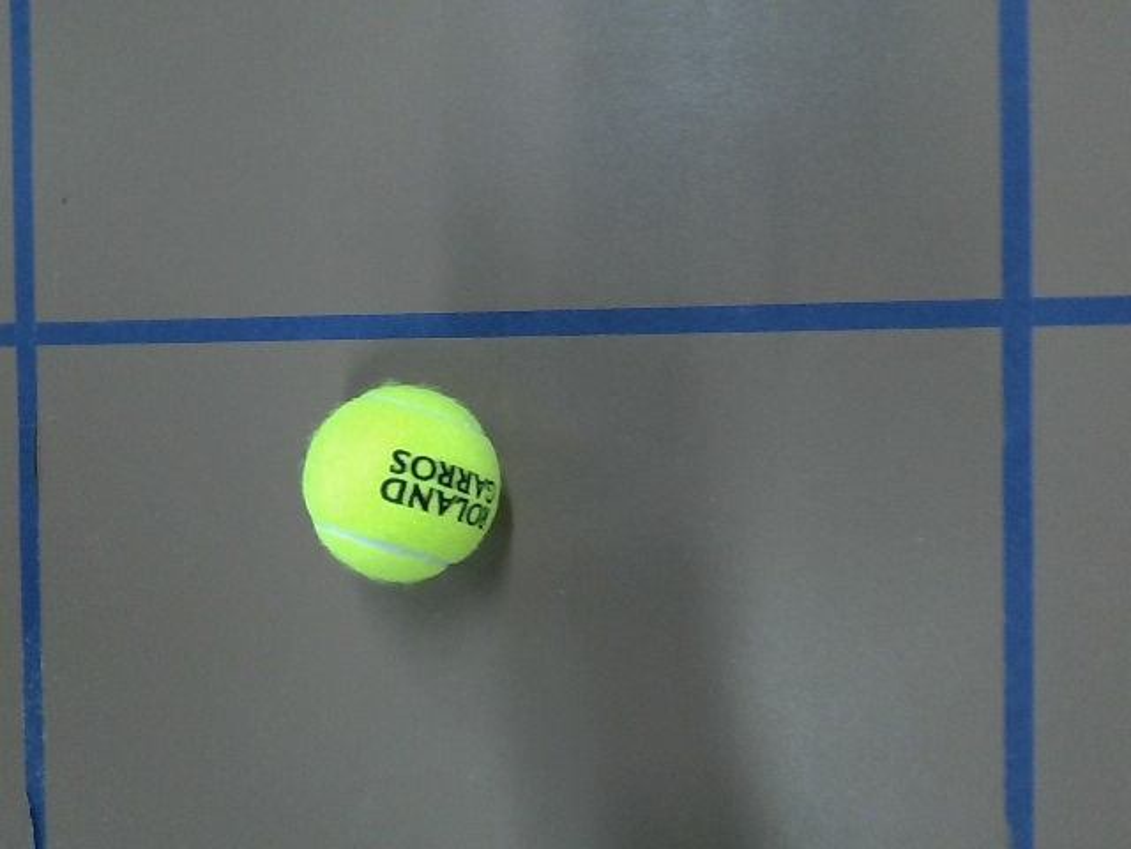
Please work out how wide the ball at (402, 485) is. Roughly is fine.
6 centimeters

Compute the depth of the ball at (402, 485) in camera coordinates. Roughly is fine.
25 centimeters

